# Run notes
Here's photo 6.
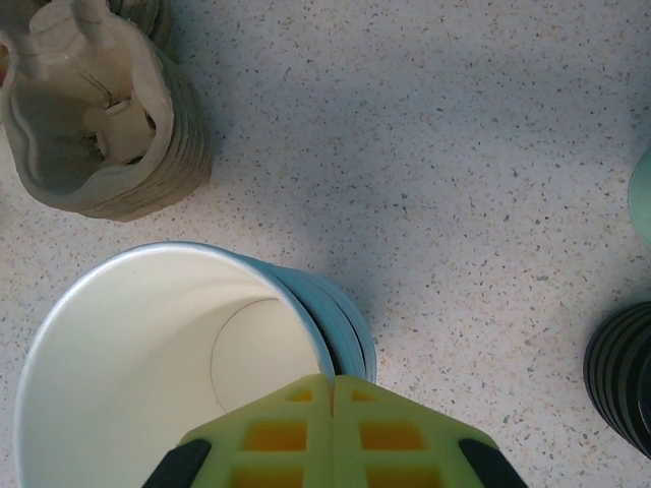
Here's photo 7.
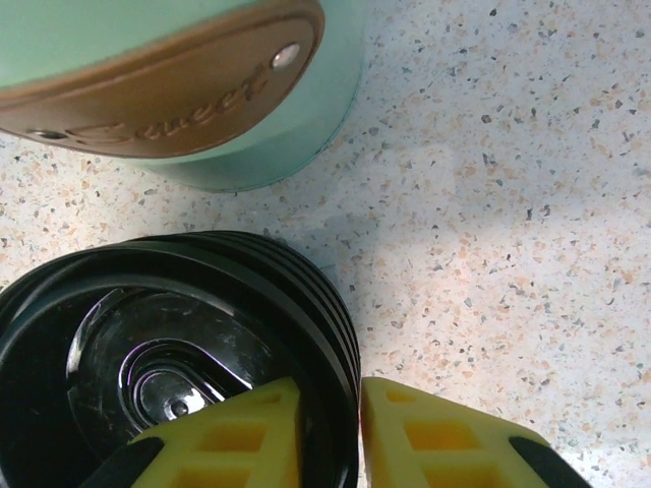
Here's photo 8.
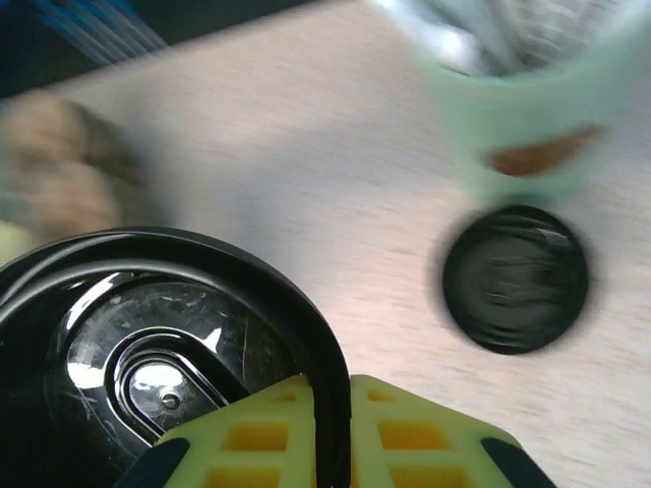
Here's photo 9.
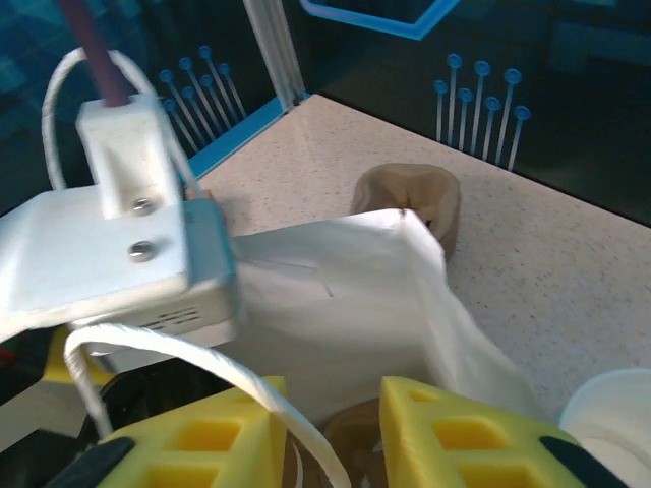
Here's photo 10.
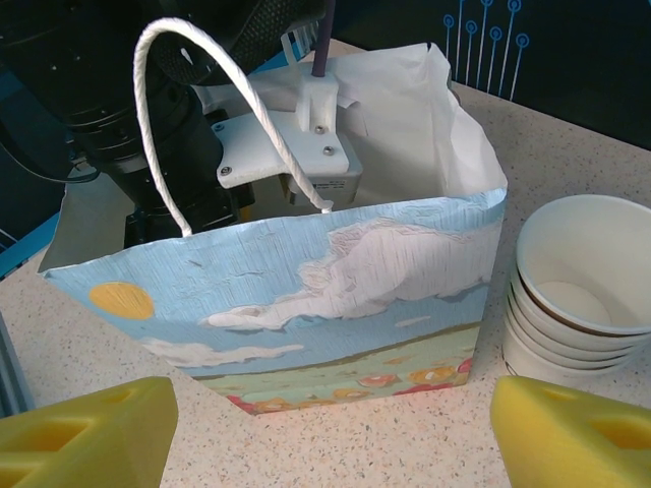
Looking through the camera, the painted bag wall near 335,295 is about 203 mm away.
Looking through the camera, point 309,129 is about 226 mm away.
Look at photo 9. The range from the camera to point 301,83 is 734 mm.
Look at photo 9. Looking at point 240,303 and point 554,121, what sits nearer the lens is point 240,303.
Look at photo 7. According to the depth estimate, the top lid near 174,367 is 98 mm from the camera.
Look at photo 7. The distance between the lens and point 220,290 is 75 mm.
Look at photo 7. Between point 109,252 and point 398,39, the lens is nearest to point 109,252.
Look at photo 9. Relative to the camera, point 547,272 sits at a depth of 417 mm.
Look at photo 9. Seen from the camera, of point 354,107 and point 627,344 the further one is point 354,107.
